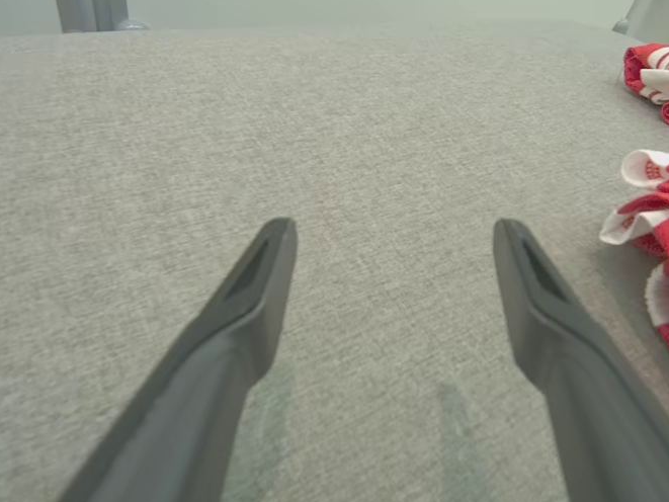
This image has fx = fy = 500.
Measured from the camera, the closer of the point at column 407, row 498 and the point at column 370, row 78 is the point at column 407, row 498.
The actual distance between the point at column 40, row 340 and the point at column 45, row 404 is close to 17 mm.
From the point at column 623, row 106 to the point at column 441, row 278 it is 228 mm.
The estimated distance from the point at column 407, row 498 to the point at column 370, row 78 is 207 mm.
The distance from the camera to the point at column 623, row 106 is 298 mm.
From the viewpoint of this photo, the point at column 401, row 35 is 319 mm away.
From the lens, the point at column 45, row 404 is about 117 mm away.
